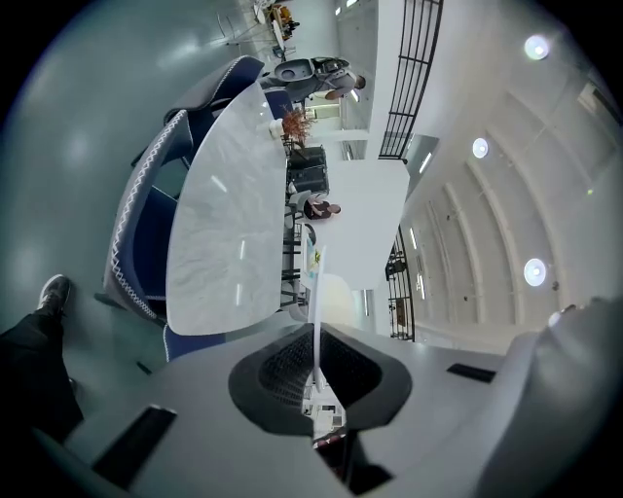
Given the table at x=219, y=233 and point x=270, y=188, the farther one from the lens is point x=270, y=188.
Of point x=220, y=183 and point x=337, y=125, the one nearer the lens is point x=220, y=183.
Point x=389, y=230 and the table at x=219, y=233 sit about 3.9 m from each other.
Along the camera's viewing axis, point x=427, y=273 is 5.9 m out.
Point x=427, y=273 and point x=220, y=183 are 8.1 m apart.
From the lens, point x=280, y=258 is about 0.9 m away.
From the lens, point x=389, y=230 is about 3.5 m away.
